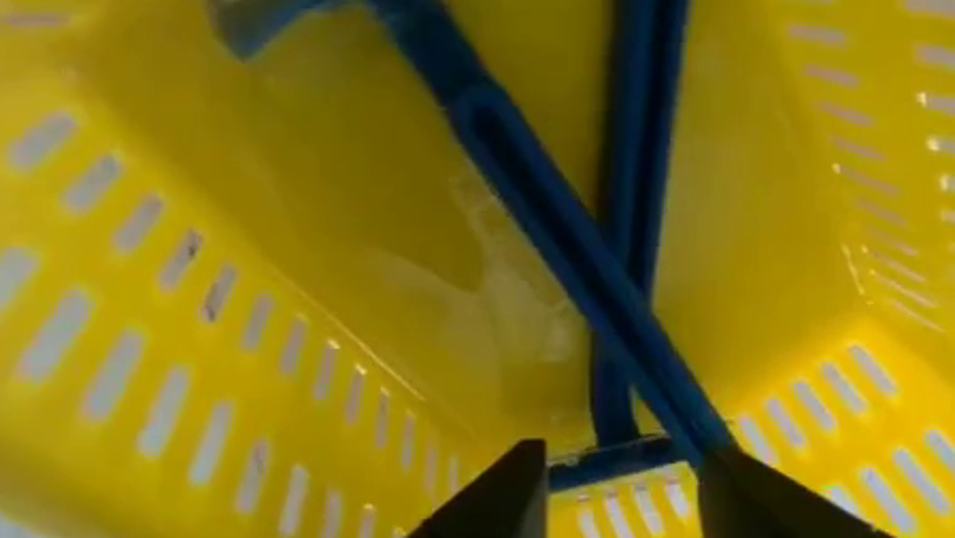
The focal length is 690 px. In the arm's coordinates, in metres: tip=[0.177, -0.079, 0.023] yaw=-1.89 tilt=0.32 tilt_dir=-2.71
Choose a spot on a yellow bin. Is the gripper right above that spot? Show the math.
Yellow bin: at (909, 230)
Going straight down, the gripper lands at: (586, 366)
Offset right in the picture: about 0.051 m
Offset up in the picture: about 0.030 m
Picture right, in the arm's axes = (cos(yaw), sin(yaw)) = (cos(-1.89), sin(-1.89)) = (-0.314, -0.949)
Picture up, in the arm's axes = (-sin(yaw), cos(yaw)) = (0.949, -0.314)
Move = offset right * picture right + offset up * picture up = 0.051 * (-0.314, -0.949) + 0.030 * (0.949, -0.314) = (0.012, -0.058) m
Goal = tip + move = (0.177, -0.079) + (0.012, -0.058) = (0.189, -0.137) m
Distance to move = sqrt(0.012^2 + (-0.058)^2) = 0.059 m
Lined up (within 0.02 m)? 0.059 >= 0.02, so no
